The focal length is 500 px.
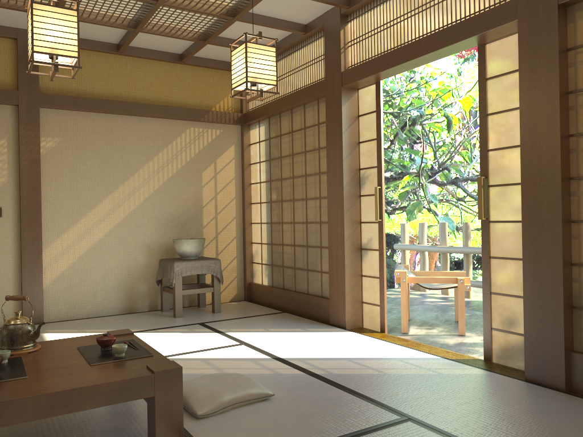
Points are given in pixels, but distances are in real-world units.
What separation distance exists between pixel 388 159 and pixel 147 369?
29.2 feet

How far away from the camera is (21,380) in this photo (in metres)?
2.18

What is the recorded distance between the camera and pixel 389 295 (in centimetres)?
723

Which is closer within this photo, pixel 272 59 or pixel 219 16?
pixel 272 59

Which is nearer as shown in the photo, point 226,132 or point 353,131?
point 353,131

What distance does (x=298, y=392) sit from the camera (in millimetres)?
2960

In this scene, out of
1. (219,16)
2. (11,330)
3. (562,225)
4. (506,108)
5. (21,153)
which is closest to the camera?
(11,330)

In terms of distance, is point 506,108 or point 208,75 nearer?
point 506,108

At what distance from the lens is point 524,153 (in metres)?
3.09

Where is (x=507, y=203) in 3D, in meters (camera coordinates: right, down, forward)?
(1.46, -0.10, 3.42)

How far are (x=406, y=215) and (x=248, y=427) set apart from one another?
27.7 feet

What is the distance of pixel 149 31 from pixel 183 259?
2389 mm

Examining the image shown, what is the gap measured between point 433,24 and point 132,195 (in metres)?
3.65

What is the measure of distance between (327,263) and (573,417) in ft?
9.12

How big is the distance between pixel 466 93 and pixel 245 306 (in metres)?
6.63

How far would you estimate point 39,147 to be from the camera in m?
5.16

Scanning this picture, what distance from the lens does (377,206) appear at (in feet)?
14.6

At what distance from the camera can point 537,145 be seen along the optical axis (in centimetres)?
301

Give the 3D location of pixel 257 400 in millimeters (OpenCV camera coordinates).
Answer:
(-189, 1013, 2811)

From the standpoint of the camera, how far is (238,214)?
6.41 metres

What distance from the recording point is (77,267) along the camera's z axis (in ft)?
17.7

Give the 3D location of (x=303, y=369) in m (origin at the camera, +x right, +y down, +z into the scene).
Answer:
(0.08, 1.02, 3.42)

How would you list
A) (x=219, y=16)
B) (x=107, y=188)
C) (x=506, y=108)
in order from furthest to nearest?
1. (x=107, y=188)
2. (x=219, y=16)
3. (x=506, y=108)
